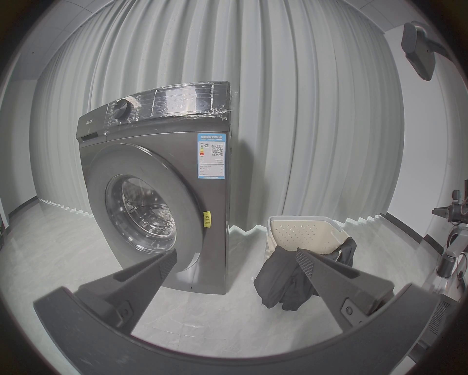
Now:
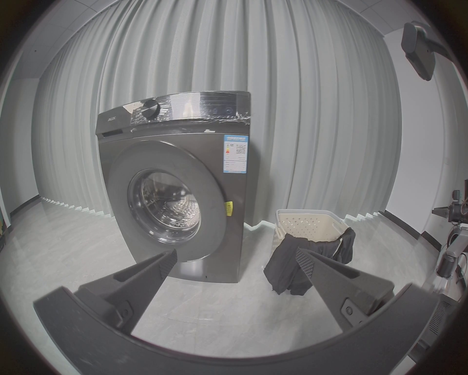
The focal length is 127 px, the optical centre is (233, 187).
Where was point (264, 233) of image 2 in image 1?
[258, 238]
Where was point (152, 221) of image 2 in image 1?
[133, 227]
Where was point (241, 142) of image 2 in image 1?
[218, 142]
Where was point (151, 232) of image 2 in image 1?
[130, 239]
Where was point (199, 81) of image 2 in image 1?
[189, 78]
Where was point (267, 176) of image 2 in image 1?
[261, 179]
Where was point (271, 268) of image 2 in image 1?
[261, 280]
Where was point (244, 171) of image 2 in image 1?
[222, 176]
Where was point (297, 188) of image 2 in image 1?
[294, 191]
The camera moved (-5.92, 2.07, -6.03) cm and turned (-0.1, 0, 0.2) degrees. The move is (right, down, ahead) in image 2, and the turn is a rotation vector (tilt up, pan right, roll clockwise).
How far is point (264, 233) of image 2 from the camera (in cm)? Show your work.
Same point in image 1: (258, 238)
Lens distortion: small
Without the rotation = (258, 238) rotated by (0.1, 0, -0.2) degrees = (258, 238)
Parallax in x = 258 - 264 = -6 px, too small to triangulate
Depth by eye ~ 101.9 cm
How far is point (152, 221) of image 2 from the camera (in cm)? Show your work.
Same point in image 1: (133, 227)
Lens distortion: too large to triangulate
Depth by eye ~ 50.3 cm
